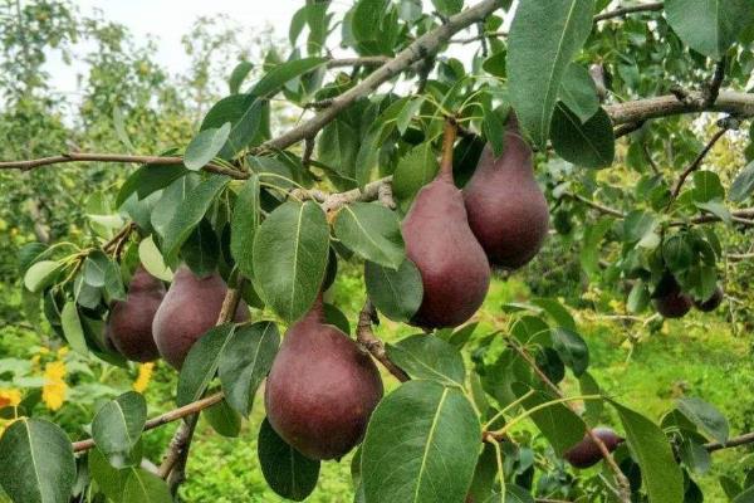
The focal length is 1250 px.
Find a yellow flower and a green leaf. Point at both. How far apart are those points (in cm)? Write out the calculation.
Yellow flower: pixel (54, 385), depth ≈ 224.4 cm
Green leaf: pixel (292, 258), depth ≈ 73.1 cm
Gap across the image ≈ 58.1 cm
Depth gap = 224.4 - 73.1 = 151.3 cm
Straight-line distance = √(gap across the image² + depth gap²) = √(58.1² + 151.3²) = 162.1 cm
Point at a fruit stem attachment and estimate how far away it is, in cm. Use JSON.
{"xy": [448, 146], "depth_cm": 85.0}
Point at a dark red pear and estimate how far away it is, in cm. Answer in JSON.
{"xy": [445, 252], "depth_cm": 77.6}
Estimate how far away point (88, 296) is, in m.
1.02
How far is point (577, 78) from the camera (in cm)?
77.6
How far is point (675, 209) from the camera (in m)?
1.43
